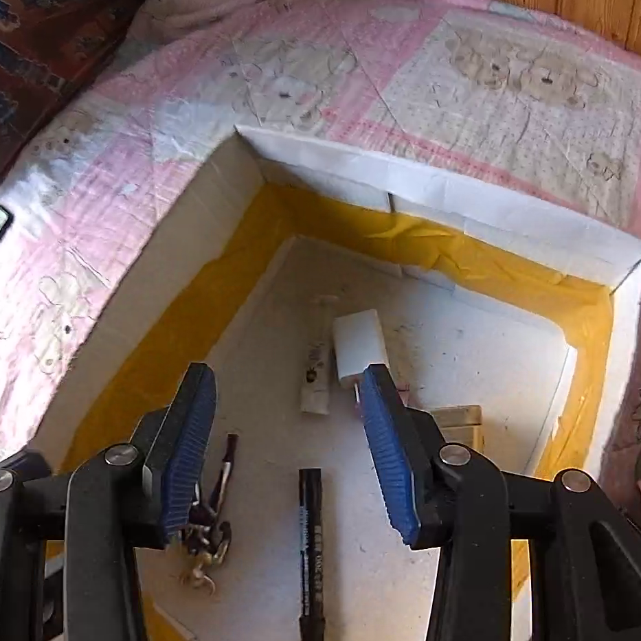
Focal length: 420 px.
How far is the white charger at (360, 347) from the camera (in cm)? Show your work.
Real span ≈ 3.1 cm
Endpoints: (334, 353), (384, 343)
Apparent span = √((384 - 334)² + (353 - 343)²) = 51 px
Depth = focal length × real span / apparent span = 420 × 3.1 / 51 = 25.5 cm
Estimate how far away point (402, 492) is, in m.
0.072
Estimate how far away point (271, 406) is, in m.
0.269
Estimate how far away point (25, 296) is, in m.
0.401
